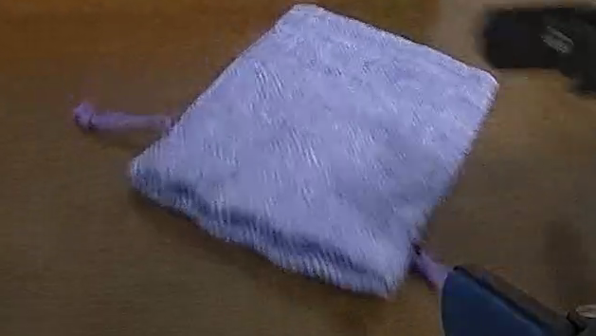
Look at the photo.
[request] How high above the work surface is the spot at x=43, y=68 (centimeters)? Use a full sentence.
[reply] The spot at x=43, y=68 is 0.0 centimetres above the work surface.
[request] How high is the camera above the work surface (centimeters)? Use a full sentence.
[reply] The lens's height over the work surface is 15.8 centimetres.
